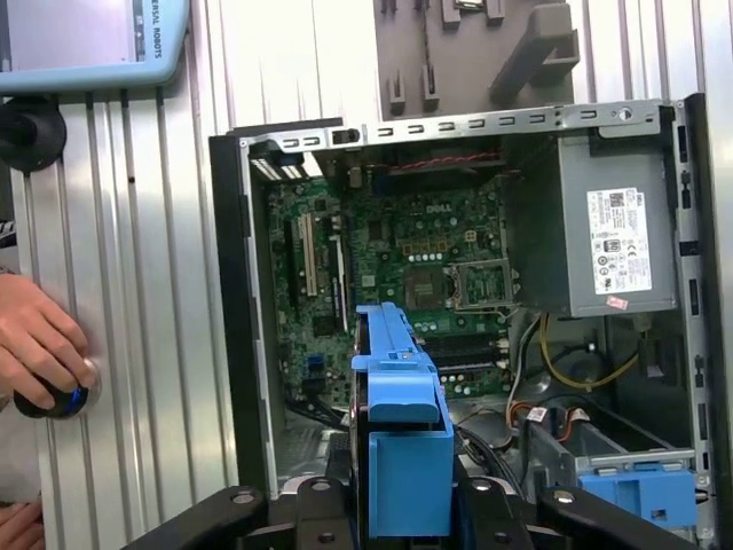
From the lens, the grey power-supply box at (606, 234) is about 13.4 in away.
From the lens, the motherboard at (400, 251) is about 19.1 in away.
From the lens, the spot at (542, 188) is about 14.9 in away.
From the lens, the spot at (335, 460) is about 5.2 in away.
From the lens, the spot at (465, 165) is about 13.4 in away.
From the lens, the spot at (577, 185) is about 13.4 in away.
